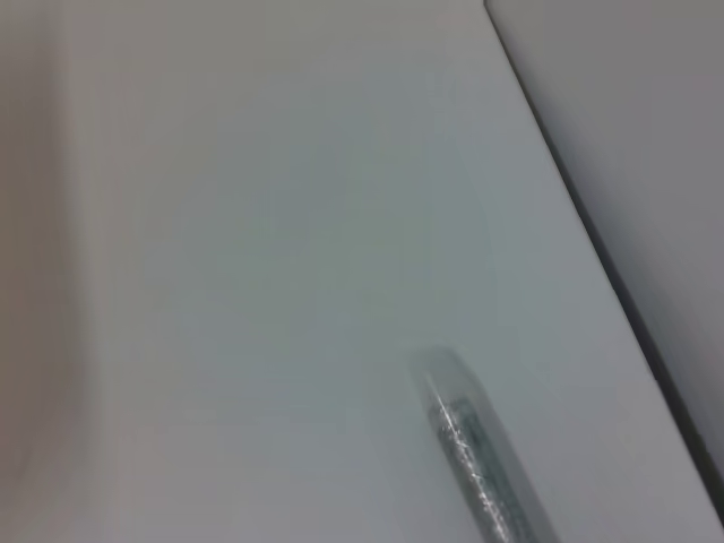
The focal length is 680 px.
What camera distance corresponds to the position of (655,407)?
22.6cm

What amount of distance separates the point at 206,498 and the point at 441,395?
0.262ft

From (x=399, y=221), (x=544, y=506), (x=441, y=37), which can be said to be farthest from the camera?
(x=441, y=37)

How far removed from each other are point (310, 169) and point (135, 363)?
0.098 m

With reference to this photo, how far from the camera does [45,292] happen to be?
24.1cm

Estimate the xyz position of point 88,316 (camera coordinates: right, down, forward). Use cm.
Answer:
(-9.6, 1.5, 23.7)

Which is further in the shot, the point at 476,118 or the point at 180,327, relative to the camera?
the point at 476,118

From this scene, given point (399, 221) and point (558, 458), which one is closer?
point (558, 458)

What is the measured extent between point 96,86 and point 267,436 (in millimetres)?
168

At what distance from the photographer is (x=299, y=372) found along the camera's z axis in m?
0.228

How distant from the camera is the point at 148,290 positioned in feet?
0.793

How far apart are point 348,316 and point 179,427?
0.066m

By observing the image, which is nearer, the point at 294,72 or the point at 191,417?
the point at 191,417

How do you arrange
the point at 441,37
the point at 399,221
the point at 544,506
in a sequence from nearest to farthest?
1. the point at 544,506
2. the point at 399,221
3. the point at 441,37

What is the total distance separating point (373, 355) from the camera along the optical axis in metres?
0.232

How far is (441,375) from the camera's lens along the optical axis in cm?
22.9

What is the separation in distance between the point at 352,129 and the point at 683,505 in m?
0.179

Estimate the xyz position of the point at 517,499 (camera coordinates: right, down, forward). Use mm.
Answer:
(45, 69, 210)

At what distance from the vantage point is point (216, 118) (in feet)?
0.921

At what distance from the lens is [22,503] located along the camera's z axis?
0.677ft

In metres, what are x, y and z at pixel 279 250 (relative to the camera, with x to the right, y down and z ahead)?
(-0.033, -0.008, 0.251)

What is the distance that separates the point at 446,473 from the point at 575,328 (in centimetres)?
6.9

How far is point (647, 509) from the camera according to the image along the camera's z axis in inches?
8.26
